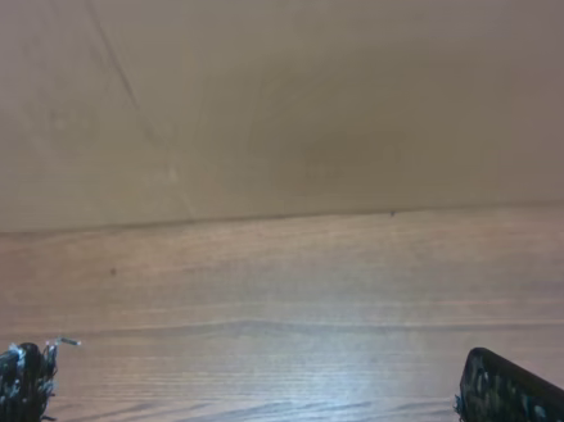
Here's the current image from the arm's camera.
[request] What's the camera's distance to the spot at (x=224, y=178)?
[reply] 54.8 cm
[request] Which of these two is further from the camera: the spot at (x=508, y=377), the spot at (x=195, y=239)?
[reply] the spot at (x=195, y=239)
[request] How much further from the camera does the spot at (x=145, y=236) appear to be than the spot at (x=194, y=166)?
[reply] 10.4 cm
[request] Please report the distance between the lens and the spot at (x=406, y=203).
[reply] 59.9 cm
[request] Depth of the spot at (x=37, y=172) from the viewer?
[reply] 52.8 cm
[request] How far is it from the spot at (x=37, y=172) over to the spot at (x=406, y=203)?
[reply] 50.2 cm
